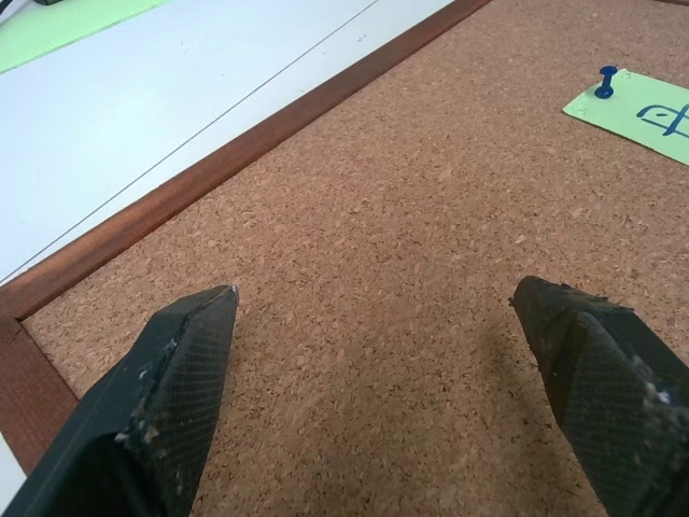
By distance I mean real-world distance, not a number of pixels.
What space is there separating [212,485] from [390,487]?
0.04 meters

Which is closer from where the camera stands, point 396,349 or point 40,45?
point 396,349

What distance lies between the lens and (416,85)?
0.690ft

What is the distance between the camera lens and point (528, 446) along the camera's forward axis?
100 millimetres

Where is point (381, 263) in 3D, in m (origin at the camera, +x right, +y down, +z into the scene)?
(0.012, 0.001, 0.139)

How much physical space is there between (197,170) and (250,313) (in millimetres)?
79

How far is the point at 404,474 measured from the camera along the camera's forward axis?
99mm

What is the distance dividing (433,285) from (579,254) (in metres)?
0.05

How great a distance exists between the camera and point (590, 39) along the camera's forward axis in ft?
0.75

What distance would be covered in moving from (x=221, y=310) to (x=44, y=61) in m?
0.31

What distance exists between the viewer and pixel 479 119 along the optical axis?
0.19 meters

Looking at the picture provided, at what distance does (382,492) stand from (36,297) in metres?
0.13

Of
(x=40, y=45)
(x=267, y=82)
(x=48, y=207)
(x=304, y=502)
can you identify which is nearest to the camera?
(x=304, y=502)

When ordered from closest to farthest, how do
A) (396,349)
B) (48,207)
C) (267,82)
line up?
1. (396,349)
2. (48,207)
3. (267,82)

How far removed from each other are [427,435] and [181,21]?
0.35 metres

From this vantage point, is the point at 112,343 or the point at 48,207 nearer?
the point at 112,343

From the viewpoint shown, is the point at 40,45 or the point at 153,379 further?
the point at 40,45

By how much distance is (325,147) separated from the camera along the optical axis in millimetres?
183

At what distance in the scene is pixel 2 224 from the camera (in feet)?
0.61

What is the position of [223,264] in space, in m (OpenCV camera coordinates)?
(-0.041, 0.001, 0.145)

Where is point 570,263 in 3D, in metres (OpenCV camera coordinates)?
(0.071, 0.001, 0.133)

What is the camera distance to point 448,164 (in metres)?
0.17

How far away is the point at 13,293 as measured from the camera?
0.465 feet
